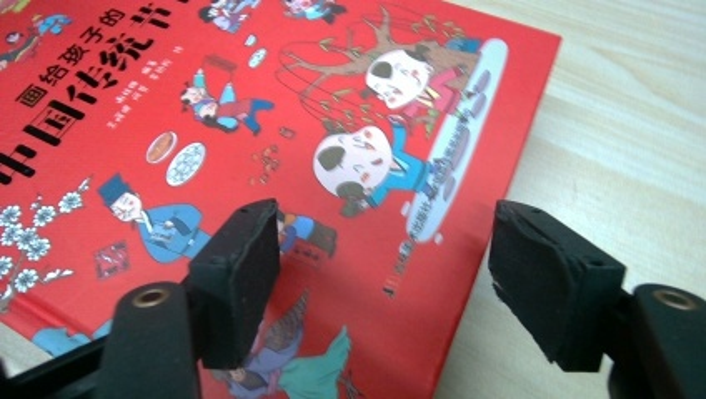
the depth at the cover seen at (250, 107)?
0.129 meters
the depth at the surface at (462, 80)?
0.130 meters
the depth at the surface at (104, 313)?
0.103 meters
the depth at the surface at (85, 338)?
0.100 meters
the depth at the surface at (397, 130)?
0.123 meters
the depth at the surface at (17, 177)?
0.122 meters
